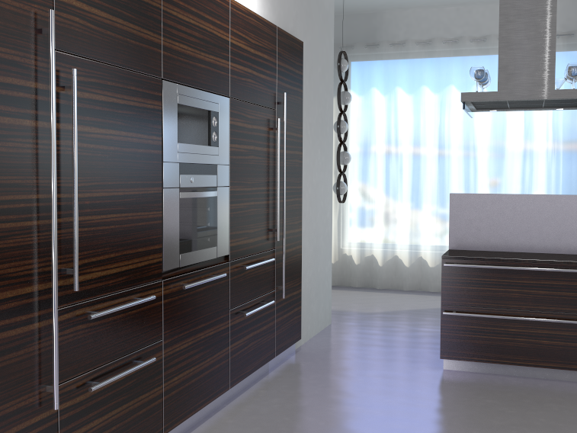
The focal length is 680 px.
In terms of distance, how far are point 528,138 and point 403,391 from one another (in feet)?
14.7

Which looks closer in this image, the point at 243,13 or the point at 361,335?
the point at 243,13

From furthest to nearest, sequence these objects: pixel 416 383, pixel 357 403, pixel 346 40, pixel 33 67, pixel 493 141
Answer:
pixel 346 40 > pixel 493 141 > pixel 416 383 > pixel 357 403 > pixel 33 67

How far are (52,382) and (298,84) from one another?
332 centimetres

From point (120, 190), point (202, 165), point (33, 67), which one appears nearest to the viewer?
point (33, 67)

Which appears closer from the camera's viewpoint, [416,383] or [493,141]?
[416,383]

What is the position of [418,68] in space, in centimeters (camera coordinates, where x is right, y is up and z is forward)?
(161, 182, 828)

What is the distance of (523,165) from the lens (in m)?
7.89

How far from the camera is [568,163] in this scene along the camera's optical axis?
773 centimetres

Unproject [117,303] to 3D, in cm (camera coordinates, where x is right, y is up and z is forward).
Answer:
(-76, -39, 304)

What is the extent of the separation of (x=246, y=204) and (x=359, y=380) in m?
1.49

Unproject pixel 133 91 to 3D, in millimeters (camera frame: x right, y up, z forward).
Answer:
(-710, 576, 3117)

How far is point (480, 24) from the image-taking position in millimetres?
8056

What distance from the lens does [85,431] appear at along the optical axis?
2849 mm

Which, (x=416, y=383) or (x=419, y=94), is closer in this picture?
(x=416, y=383)

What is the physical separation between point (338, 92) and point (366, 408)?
13.6 feet

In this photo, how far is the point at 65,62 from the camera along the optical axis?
8.74 ft

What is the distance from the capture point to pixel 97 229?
2884mm

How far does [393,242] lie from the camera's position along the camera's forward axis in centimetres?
850

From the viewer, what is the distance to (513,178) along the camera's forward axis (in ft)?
26.1

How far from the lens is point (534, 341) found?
15.5 ft

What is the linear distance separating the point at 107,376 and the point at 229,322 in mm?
1270

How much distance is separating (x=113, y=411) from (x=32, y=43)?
1.60 metres
